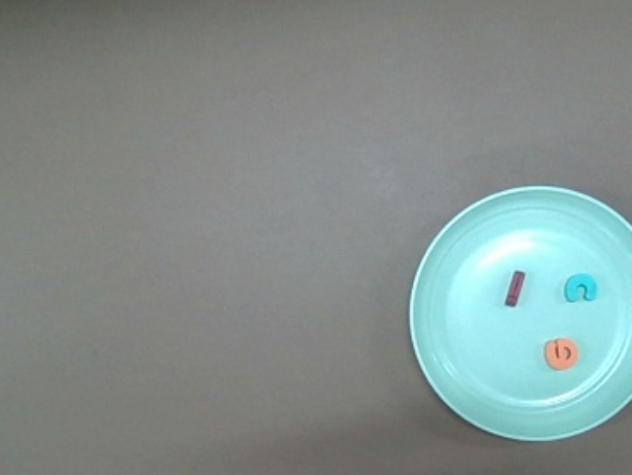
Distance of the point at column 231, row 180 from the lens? 55.5 centimetres
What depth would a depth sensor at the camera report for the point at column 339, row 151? 54.5 centimetres
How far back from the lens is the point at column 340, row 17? 55.2 centimetres
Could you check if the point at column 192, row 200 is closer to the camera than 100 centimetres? Yes
